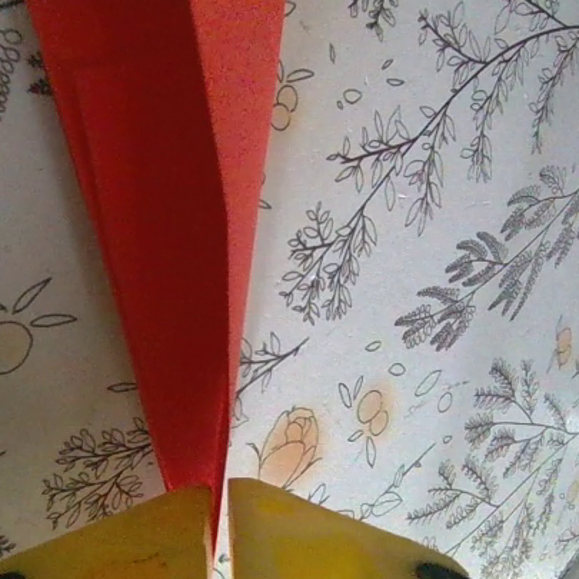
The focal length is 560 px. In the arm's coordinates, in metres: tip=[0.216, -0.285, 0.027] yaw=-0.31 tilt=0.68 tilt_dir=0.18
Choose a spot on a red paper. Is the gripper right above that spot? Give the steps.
Red paper: at (159, 49)
Going straight down, the gripper lands at: (195, 490)
Error right in the image ≈ -0.006 m
Error up in the image ≈ 0.072 m
Image right, in the arm's axes = (cos(yaw), sin(yaw)) = (cos(-0.31), sin(-0.31)) = (0.952, -0.305)
Image up, in the arm's axes = (-sin(yaw), cos(yaw)) = (0.305, 0.952)
Move = error right · image right + error up · image up = -0.006 · (0.952, -0.305) + 0.072 · (0.305, 0.952) = (0.016, 0.070) m
Target = tip + move = (0.216, -0.285) + (0.016, 0.070) = (0.232, -0.215) m
Length of the move = √(0.016² + 0.070²) = 0.072 m
Lined up (within 0.02 m)? 0.072 ≥ 0.02, so no
